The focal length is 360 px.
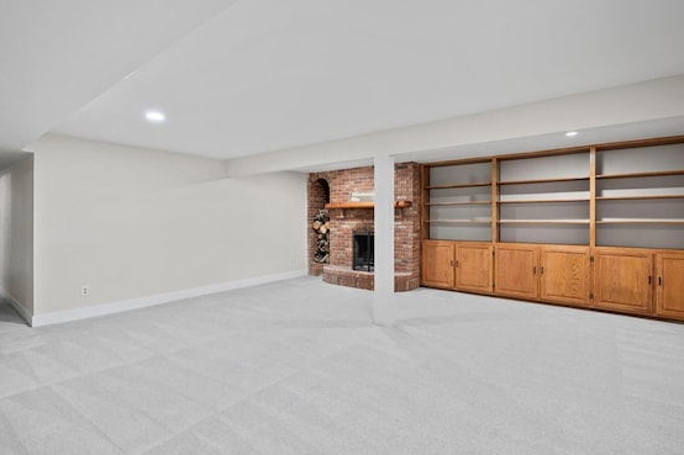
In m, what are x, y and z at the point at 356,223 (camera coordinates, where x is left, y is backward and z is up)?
(-0.28, -7.56, 0.08)

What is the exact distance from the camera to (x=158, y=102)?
330 centimetres

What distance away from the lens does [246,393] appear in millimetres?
2672

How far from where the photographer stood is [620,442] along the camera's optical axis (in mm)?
2176

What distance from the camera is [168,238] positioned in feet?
18.4

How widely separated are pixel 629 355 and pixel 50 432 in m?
4.68

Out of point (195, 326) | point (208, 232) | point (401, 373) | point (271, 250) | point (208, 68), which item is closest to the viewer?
point (208, 68)

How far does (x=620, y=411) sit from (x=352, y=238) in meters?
5.42

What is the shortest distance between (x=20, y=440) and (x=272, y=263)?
537cm

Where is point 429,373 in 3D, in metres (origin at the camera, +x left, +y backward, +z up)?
(-0.73, -3.09, -1.23)

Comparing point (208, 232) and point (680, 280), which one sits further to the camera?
point (208, 232)

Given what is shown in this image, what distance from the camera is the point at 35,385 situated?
275cm

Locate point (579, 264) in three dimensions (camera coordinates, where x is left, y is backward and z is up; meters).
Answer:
(-3.38, -5.28, -0.53)

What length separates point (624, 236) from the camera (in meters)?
5.13

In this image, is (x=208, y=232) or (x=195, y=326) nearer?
(x=195, y=326)

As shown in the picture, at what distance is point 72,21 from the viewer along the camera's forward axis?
1.59 m

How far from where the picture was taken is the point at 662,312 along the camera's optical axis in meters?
4.70

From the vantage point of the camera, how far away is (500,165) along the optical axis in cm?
613

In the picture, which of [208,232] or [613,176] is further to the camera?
[208,232]

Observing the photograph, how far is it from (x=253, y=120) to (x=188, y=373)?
2.63 meters

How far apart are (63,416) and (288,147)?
4091 millimetres

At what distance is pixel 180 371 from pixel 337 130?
309 centimetres

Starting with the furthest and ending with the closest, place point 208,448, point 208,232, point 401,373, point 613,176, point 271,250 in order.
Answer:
1. point 271,250
2. point 208,232
3. point 613,176
4. point 401,373
5. point 208,448
